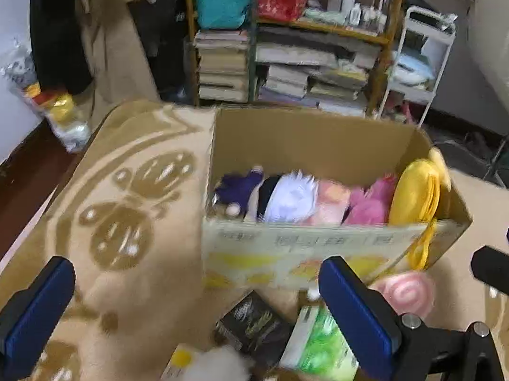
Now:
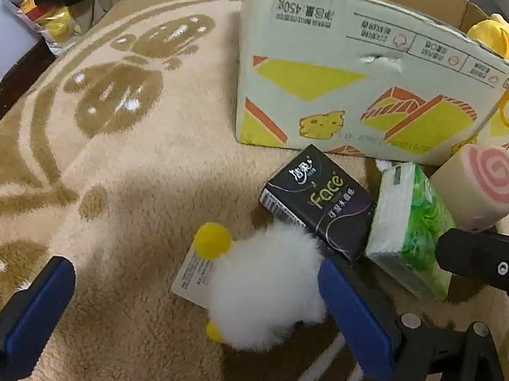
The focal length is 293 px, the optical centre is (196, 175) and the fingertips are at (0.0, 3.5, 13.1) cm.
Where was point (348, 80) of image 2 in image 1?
[273, 259]
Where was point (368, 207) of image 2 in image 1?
[285, 335]
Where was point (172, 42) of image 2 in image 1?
[161, 183]
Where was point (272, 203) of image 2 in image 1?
[223, 331]
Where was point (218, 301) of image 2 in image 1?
out of view
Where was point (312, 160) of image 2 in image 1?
[250, 304]
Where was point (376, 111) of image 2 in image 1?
[299, 270]
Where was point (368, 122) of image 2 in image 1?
[294, 275]
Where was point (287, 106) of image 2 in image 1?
[234, 272]
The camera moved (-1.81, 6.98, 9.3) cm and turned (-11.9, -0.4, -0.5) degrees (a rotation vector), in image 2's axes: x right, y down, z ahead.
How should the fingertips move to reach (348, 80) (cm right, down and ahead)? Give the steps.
Match in image 1: (273, 259)
Lens distortion: too large to triangulate
Estimated depth ≈ 13.0 cm
Right of the camera ≈ 7.8 cm
Down from the camera ≈ -4.9 cm
From the fingertips = (right, down, depth) − fingertips = (7.8, -4.9, 13.0) − (0.0, 3.5, 13.1) = (7.8, -8.4, -0.1) cm
Between the fingers? no
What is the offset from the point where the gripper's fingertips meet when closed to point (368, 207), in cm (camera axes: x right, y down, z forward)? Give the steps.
Match in image 1: (285, 335)
Lens distortion: noticeable, but triangulation still works here
Corrected for the turn = (285, 335) rotated by (11.9, 0.4, 0.5) degrees = (279, 264)
Shift in x = 279 − 368 = -89 px
Pixels from centre = 279 − 196 = 83 px
Depth = (focal length × move right − pixels from centre × move ahead) / shift = (293 × (-1.81) − 83 × 9.3) / (-89) = (-530.33 − 771.9) / (-89) = -1302.23 / (-89) = 14.6 cm
Right of the camera ≈ 9.8 cm
Down from the camera ≈ 1.9 cm
From the fingertips = (right, down, depth) − fingertips = (9.8, 1.9, 14.6) − (0.0, 3.5, 13.1) = (9.8, -1.6, 1.5) cm
Between the fingers? no
